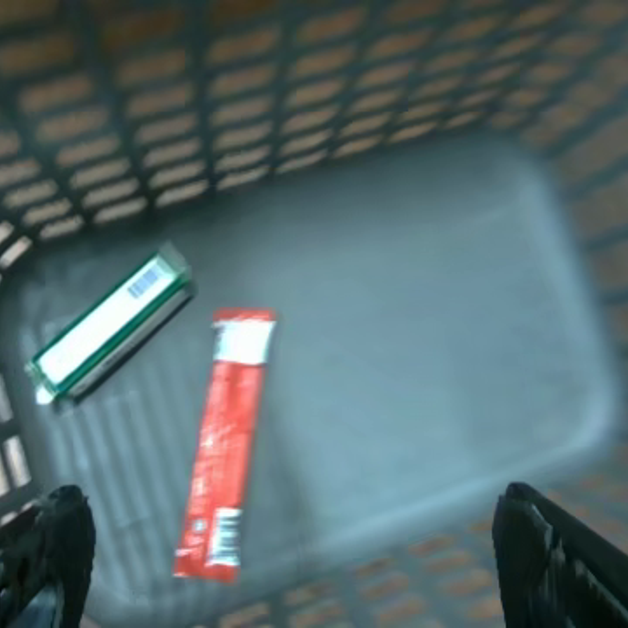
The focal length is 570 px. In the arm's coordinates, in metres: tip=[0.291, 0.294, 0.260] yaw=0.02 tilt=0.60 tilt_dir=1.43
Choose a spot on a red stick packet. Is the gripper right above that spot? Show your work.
Red stick packet: pixel (210, 559)
Spot straight below the gripper: (252, 429)
Gap right in the image ≈ -0.021 m
Gap up in the image ≈ -0.073 m
Image right, in the arm's axes = (cos(yaw), sin(yaw)) = (cos(0.02), sin(0.02)) = (1.000, 0.020)
Image up, in the arm's axes = (-sin(yaw), cos(yaw)) = (-0.020, 1.000)
Move = gap right · image right + gap up · image up = -0.021 · (1.000, 0.020) + (-0.073) · (-0.020, 1.000) = (-0.020, -0.073) m
Target = tip + move = (0.291, 0.294) + (-0.020, -0.073) = (0.271, 0.221) m
Distance to move = √((-0.020)² + (-0.073)²) = 0.076 m
Lined up (within 0.02 m)? 0.076 ≥ 0.02, so no
